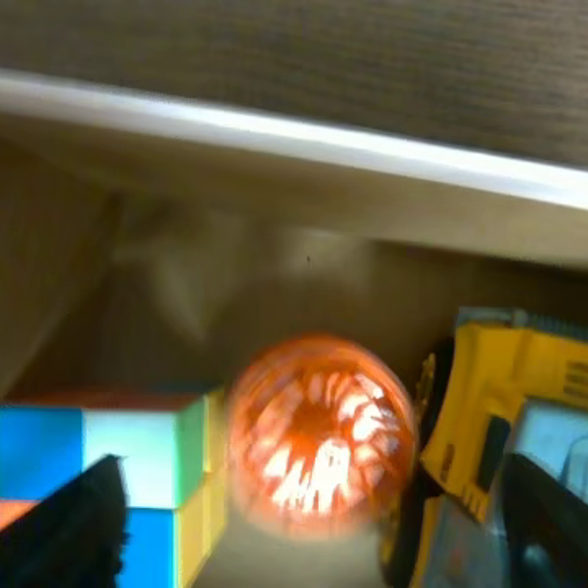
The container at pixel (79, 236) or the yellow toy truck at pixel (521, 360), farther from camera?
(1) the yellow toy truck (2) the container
(2)
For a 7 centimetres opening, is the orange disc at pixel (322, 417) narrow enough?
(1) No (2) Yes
(2)
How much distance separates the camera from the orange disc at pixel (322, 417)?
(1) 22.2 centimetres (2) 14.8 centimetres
(2)
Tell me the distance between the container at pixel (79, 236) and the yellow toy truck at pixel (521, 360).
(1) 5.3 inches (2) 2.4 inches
(1)
